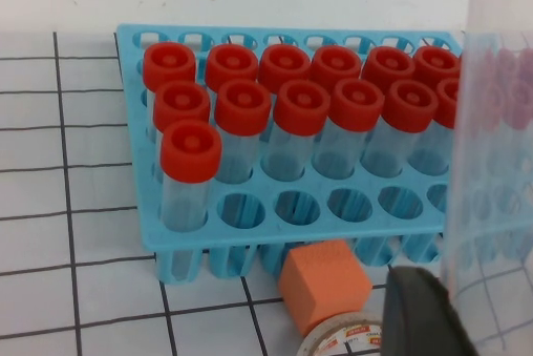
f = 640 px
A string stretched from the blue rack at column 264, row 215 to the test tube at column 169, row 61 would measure 0.098 meters.
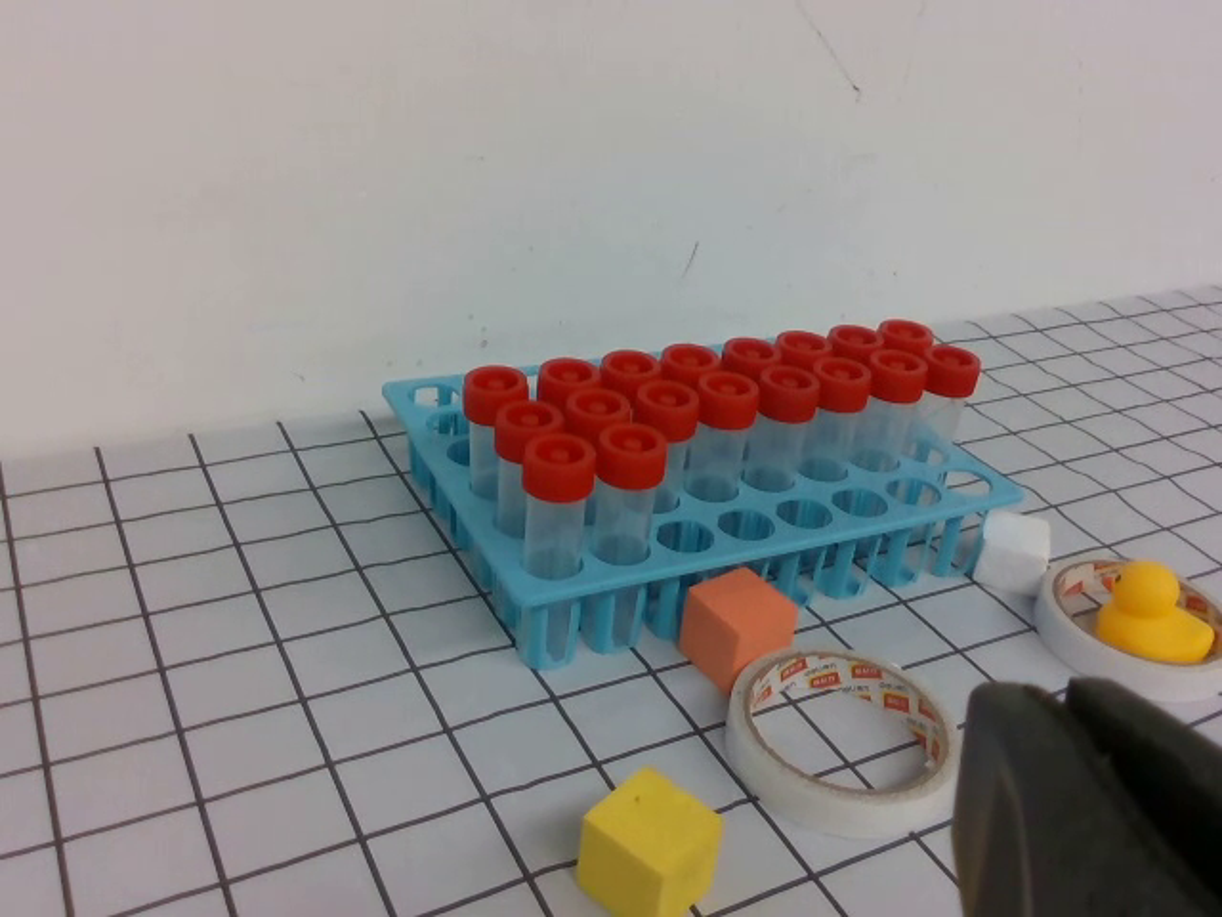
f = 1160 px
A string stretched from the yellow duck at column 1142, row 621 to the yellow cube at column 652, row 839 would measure 0.276 meters.
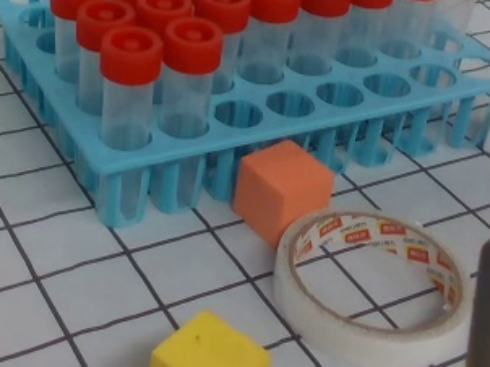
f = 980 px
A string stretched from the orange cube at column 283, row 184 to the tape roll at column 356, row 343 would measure 0.088 meters.
